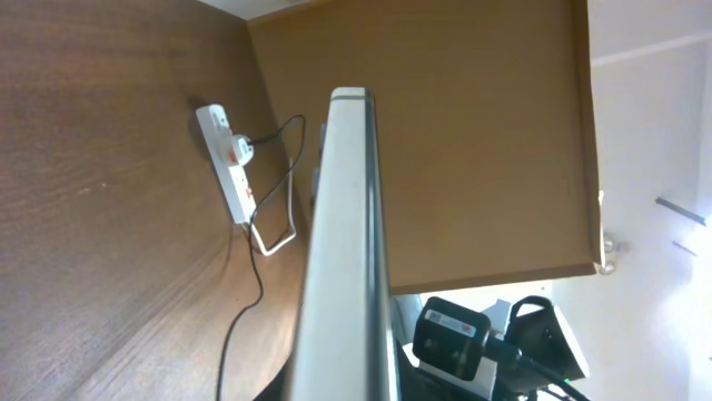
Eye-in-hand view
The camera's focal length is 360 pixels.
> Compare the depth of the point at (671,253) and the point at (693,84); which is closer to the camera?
I'd say the point at (693,84).
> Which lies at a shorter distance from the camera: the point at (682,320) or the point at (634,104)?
It's the point at (634,104).
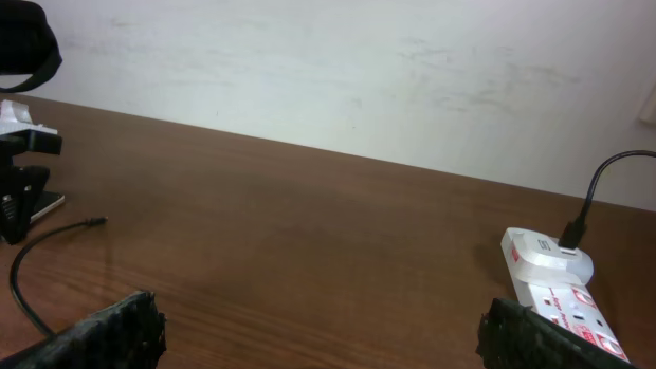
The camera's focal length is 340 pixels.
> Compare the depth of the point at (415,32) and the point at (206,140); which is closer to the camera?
I'd say the point at (415,32).
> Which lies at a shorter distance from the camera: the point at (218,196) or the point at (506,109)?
It's the point at (218,196).
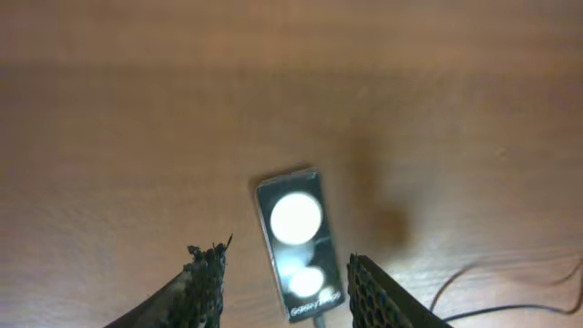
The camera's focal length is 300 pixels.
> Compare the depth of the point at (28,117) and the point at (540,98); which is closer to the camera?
I'd say the point at (28,117).
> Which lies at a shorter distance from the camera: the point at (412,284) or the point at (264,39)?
It's the point at (264,39).
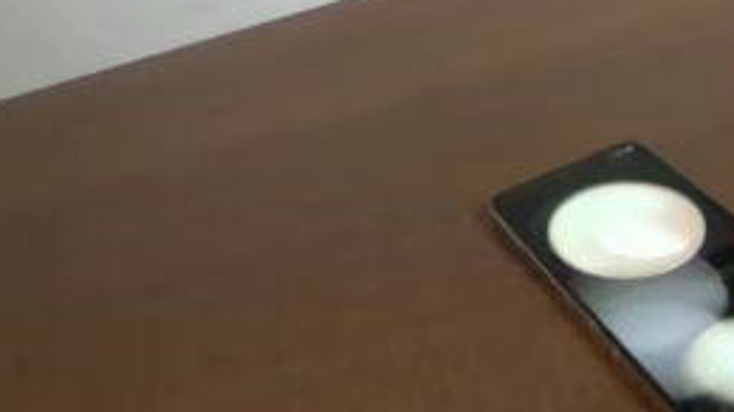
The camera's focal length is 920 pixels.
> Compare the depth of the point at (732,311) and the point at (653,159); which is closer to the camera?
I'd say the point at (732,311).
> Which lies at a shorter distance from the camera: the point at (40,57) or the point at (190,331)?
It's the point at (190,331).
